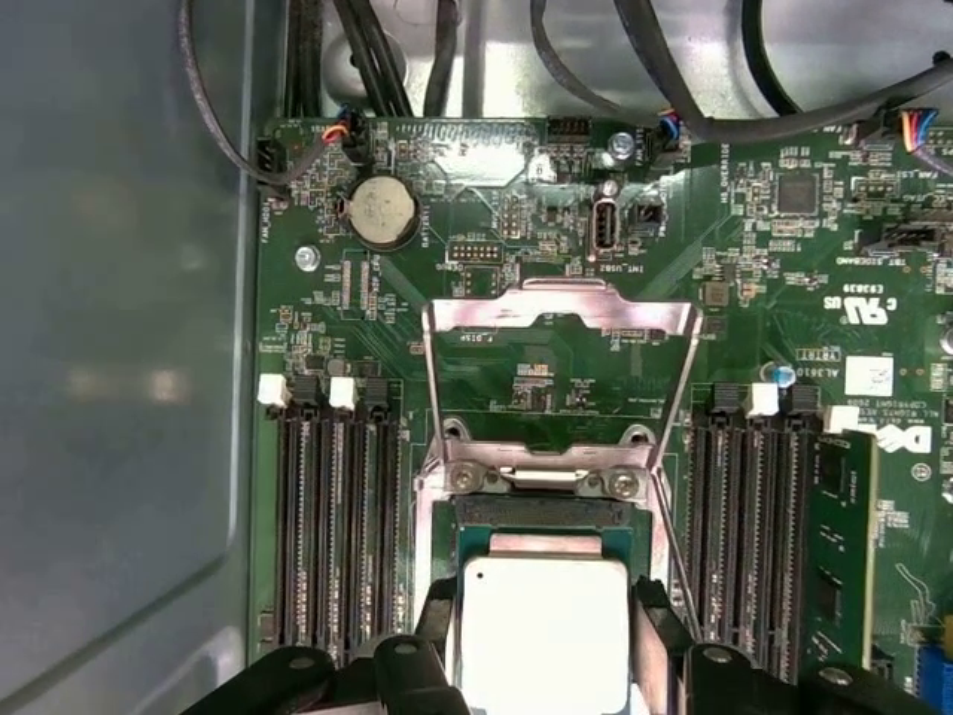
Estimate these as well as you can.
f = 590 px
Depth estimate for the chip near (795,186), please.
171 mm
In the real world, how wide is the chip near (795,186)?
11 mm
